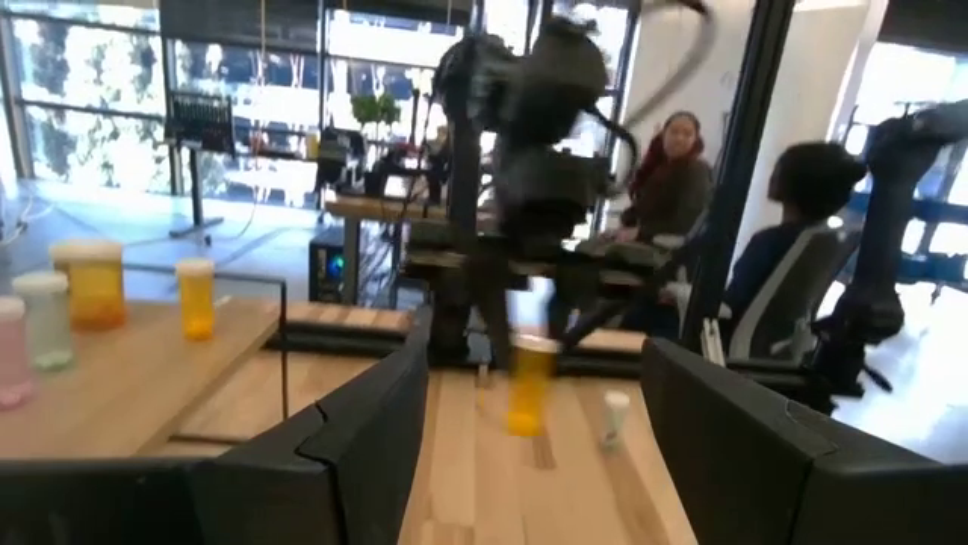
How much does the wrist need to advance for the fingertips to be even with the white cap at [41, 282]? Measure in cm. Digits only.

19.9

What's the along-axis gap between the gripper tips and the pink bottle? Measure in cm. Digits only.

15.5

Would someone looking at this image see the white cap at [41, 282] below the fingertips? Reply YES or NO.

NO

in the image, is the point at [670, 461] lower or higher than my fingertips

lower

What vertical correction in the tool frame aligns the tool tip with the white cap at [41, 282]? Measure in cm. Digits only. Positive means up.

-5.6

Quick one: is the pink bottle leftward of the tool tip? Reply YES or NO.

YES

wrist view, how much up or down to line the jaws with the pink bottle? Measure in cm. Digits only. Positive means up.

-9.0

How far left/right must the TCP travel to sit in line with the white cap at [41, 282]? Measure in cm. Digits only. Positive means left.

30.4

